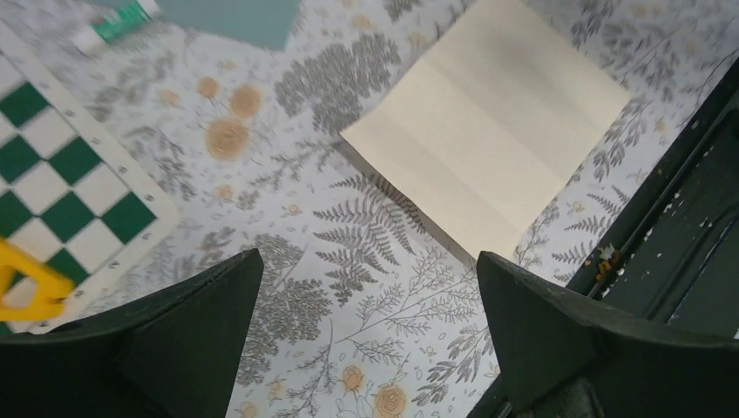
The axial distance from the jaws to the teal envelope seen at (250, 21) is 30 centimeters.
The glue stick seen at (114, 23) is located 37 centimeters from the end effector's fingertips.
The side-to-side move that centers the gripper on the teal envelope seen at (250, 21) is 12 centimeters to the left.
